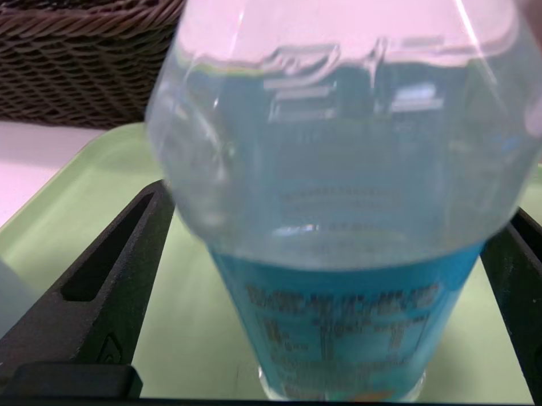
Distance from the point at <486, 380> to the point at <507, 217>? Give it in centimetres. ~7.8 cm
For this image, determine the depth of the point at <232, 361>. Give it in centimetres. ~15.6 cm
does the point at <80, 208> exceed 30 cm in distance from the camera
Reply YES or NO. NO
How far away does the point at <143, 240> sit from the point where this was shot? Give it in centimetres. ~9.4 cm
